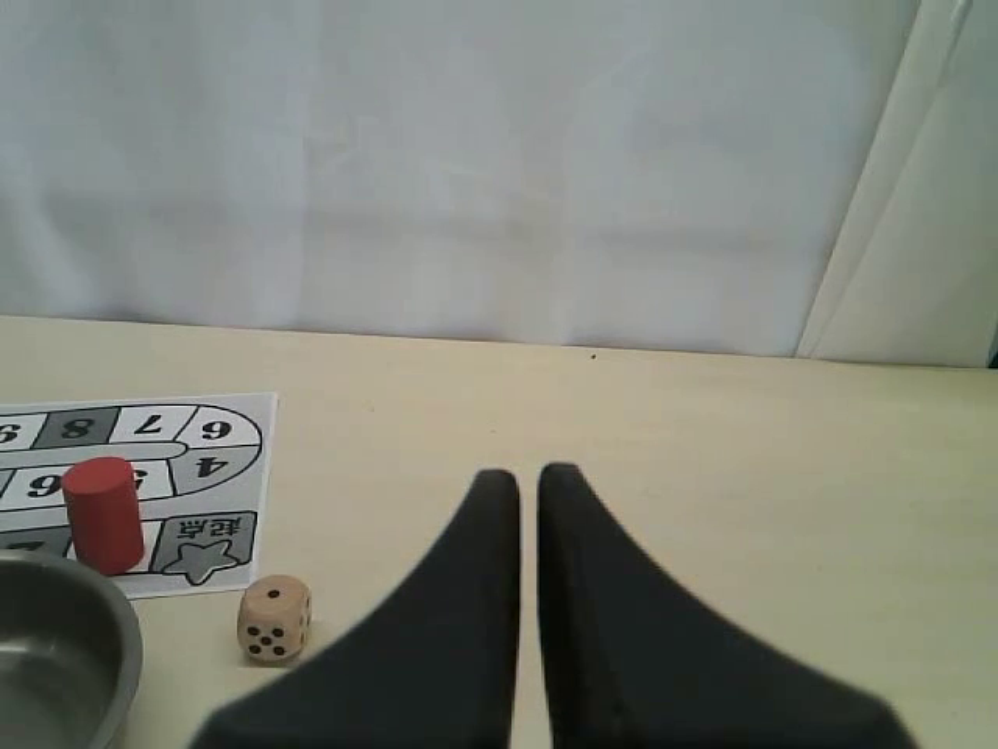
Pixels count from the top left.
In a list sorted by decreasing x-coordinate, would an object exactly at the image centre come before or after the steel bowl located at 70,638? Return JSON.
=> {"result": "before"}
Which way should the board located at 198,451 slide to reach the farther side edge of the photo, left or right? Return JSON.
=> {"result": "right"}
